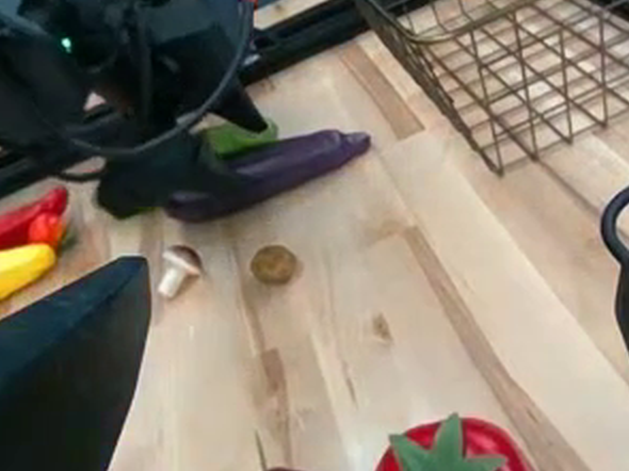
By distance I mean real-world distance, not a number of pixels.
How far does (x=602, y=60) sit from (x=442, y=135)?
0.132m

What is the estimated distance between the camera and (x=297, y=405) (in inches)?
14.97

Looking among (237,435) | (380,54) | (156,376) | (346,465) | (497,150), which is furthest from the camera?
(380,54)

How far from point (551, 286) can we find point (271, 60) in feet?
1.325

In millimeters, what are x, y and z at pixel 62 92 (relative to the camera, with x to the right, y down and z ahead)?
(-132, -75, 363)

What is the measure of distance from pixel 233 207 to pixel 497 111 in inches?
8.23

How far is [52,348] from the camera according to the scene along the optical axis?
3.09 inches

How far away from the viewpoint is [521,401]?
0.333 meters

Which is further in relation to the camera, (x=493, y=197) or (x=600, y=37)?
(x=600, y=37)

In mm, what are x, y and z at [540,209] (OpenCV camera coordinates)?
(138, -16, 418)

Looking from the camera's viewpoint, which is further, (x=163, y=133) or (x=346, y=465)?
(x=163, y=133)

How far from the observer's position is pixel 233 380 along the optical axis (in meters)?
0.412

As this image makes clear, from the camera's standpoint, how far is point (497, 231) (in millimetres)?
418

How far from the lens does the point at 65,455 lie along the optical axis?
3.29 inches

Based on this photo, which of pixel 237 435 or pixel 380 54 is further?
pixel 380 54

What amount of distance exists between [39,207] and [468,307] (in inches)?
15.16

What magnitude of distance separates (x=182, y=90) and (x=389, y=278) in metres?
0.180

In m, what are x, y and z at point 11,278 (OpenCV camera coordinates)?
(-0.234, 0.032, 0.550)

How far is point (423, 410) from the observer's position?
34.9 cm

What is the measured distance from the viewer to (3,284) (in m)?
0.550

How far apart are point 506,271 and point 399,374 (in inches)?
3.37

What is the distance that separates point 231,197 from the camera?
51.7cm

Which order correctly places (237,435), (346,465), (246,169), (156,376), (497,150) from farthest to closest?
(246,169)
(497,150)
(156,376)
(237,435)
(346,465)
